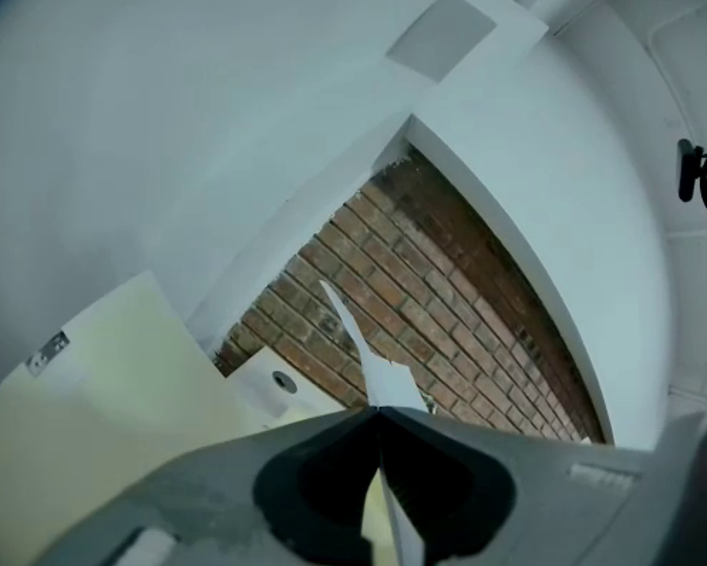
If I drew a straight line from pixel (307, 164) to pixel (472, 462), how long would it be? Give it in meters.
Approx. 0.422 m
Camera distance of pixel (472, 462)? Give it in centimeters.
Approx. 4.9 cm
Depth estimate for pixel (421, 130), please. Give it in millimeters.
Approx. 456 mm
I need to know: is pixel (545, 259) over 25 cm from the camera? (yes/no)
Yes
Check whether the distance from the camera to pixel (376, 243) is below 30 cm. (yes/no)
No
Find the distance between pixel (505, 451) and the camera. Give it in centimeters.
Approx. 4.9 cm
